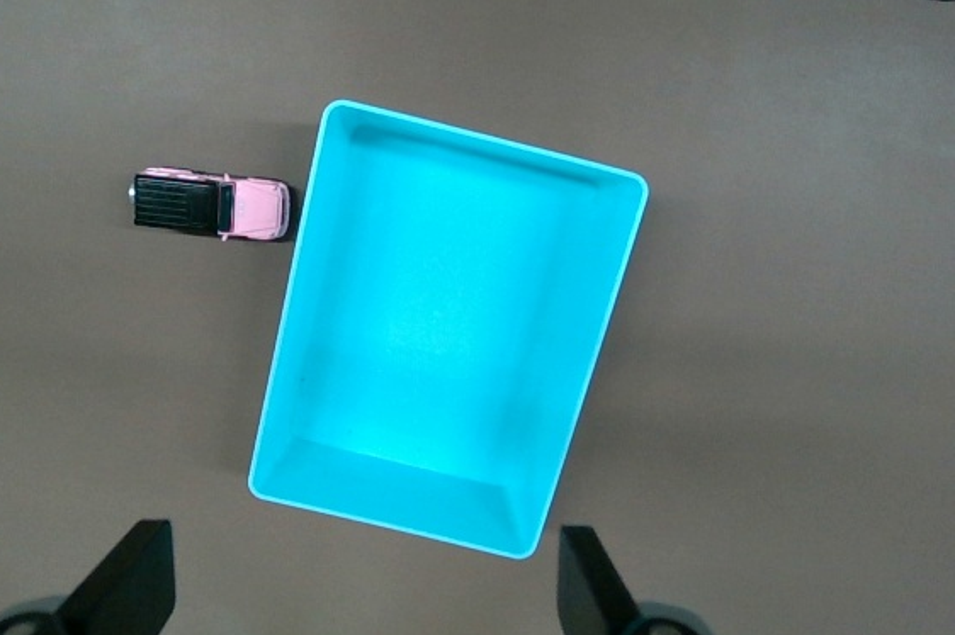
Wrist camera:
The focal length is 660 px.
Horizontal position check: is the empty bin seen at (488, 145) right or left of the jeep in the image?

Right

Would the gripper's fingertips stop short of the jeep on a forward move of 20 cm? (yes/no)

Yes

